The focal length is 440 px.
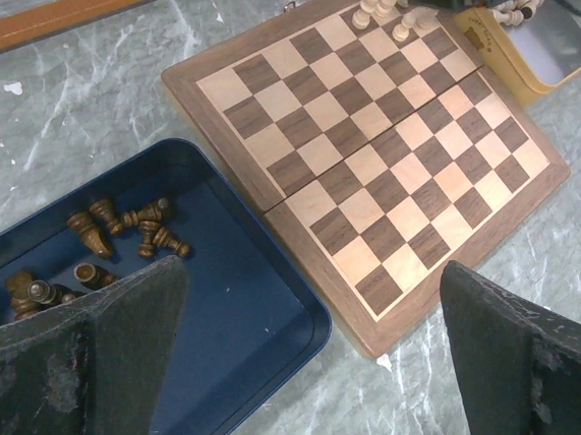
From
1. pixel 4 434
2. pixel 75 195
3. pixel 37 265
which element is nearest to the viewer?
pixel 4 434

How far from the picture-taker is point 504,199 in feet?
1.311

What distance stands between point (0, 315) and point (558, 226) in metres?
0.494

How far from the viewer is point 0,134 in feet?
1.150

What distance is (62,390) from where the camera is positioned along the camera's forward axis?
86mm

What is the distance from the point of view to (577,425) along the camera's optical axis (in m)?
0.064

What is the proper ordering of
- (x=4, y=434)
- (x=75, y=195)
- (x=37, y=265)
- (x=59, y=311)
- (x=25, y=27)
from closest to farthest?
(x=4, y=434) < (x=59, y=311) < (x=75, y=195) < (x=37, y=265) < (x=25, y=27)

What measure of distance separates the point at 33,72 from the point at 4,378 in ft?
1.202

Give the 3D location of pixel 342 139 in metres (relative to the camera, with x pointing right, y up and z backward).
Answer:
(0.046, 0.068, -0.380)

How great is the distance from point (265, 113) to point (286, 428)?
0.251m

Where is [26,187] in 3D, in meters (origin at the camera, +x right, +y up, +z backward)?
(-0.196, 0.023, -0.345)

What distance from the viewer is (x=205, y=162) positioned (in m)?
0.325

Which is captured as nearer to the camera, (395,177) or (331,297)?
(331,297)

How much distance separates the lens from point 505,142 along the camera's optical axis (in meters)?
0.416

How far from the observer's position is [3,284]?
32.0 cm

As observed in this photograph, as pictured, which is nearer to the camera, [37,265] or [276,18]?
[37,265]

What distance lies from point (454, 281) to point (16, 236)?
11.19 inches

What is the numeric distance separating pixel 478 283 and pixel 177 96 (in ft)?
1.013

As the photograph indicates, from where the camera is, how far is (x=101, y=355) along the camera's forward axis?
0.099 m

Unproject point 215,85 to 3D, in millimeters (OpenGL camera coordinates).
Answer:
(-61, 109, -370)

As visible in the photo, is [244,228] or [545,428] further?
[244,228]

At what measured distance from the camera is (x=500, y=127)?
1.377 ft

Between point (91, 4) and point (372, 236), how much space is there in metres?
0.306
